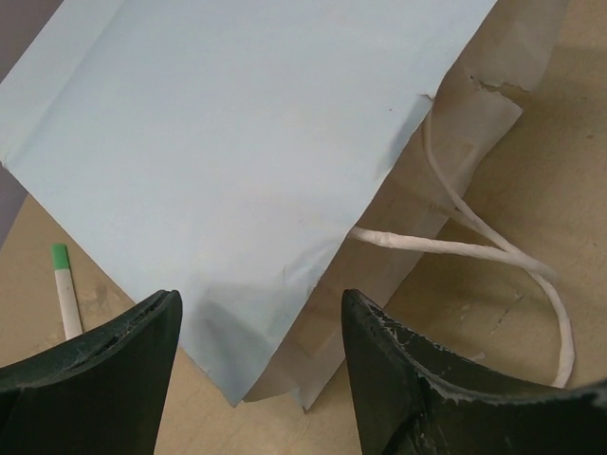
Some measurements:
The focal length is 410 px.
Query: What is the distance between the camera and point (41, 225)? Use millimeters.
Result: ~401 millimeters
Query: Distance of point (586, 288) relative to point (41, 225)? Use millimeters.
Result: ~451 millimeters
Query: What depth does the camera see point (601, 366) at? Use millimeters.
Result: ~187 millimeters
Query: Is point (194, 349) nearer than 300 millimeters to the camera or not?
Result: yes
Query: From where this photo was taken, how far away is point (490, 366)? Use millimeters.
Result: ~205 millimeters
